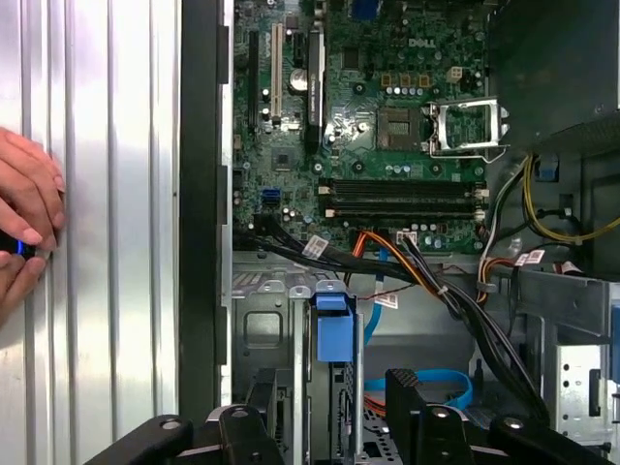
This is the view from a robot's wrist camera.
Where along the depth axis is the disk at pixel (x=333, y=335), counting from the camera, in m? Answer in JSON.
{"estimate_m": 0.223}

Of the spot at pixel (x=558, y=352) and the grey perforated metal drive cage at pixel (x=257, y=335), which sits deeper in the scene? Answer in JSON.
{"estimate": "grey perforated metal drive cage at pixel (x=257, y=335)"}

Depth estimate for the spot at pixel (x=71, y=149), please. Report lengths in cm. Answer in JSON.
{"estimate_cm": 36.7}

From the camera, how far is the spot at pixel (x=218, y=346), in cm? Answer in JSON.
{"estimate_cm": 20.7}

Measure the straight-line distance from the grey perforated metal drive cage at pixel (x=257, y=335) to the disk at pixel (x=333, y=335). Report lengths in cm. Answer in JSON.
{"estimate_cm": 16.9}

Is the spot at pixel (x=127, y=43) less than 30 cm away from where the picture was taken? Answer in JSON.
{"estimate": false}

